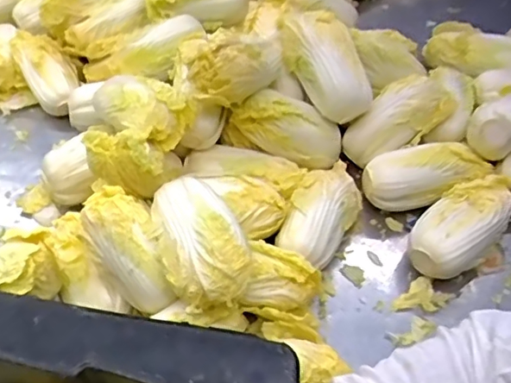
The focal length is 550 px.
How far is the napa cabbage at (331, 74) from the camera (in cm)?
69.9
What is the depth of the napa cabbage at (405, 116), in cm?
68.8
